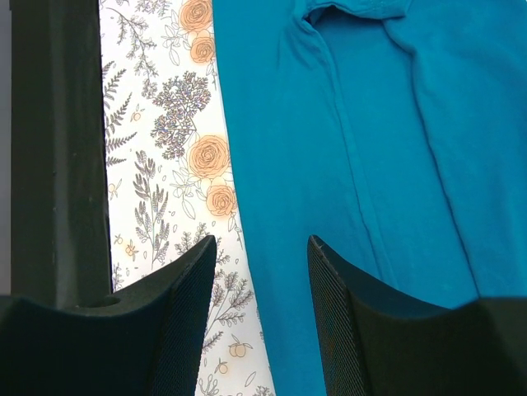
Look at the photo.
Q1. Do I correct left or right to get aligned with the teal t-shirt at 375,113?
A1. Right for the teal t-shirt at 375,113.

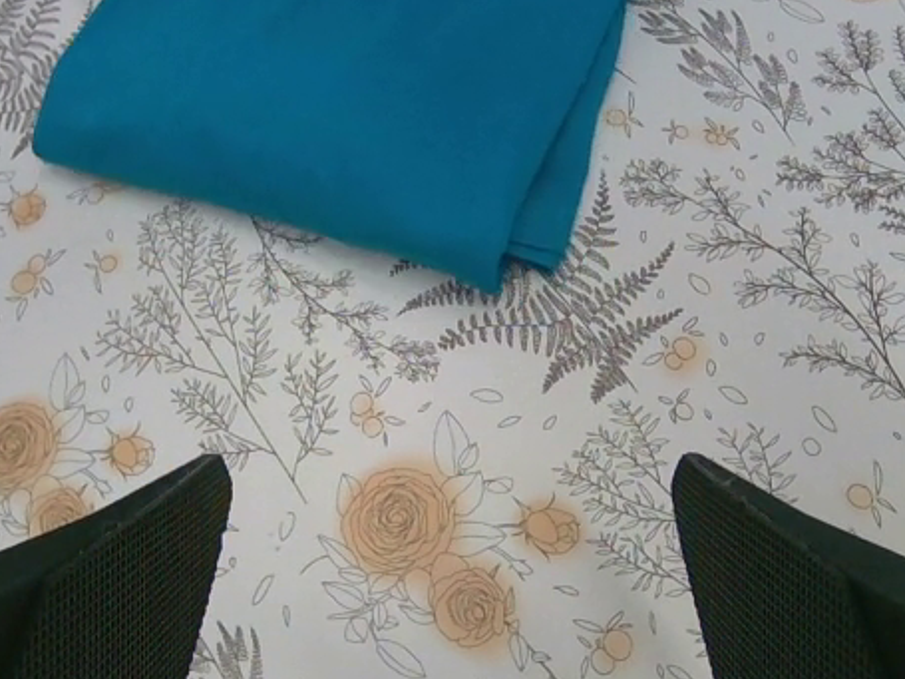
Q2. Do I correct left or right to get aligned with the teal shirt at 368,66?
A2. Left for the teal shirt at 368,66.

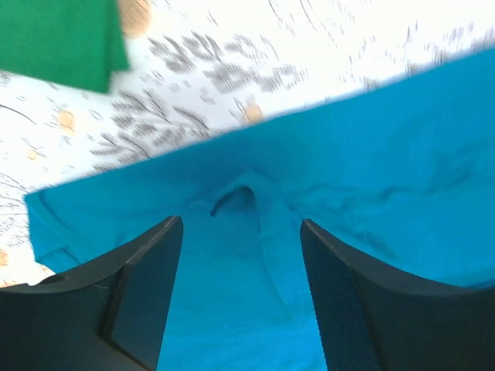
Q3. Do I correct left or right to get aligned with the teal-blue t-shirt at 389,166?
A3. Right for the teal-blue t-shirt at 389,166.

